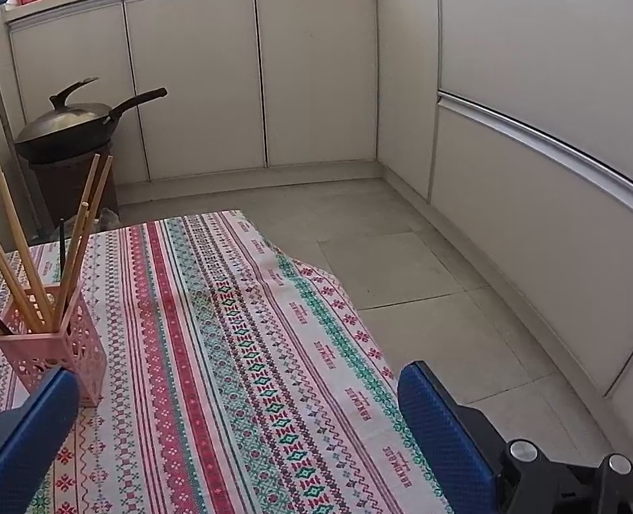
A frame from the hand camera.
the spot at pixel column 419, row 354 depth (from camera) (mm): 750
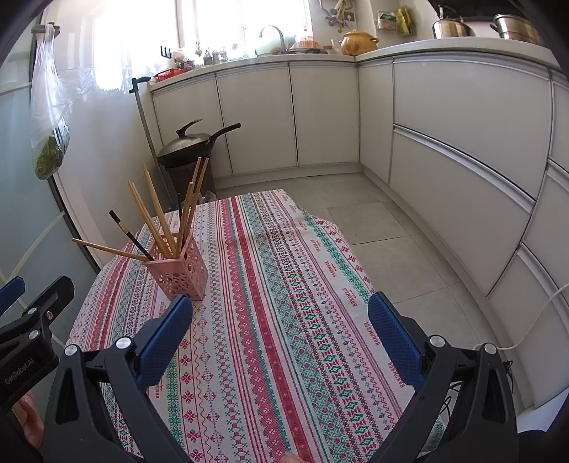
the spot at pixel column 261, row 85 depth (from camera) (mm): 988
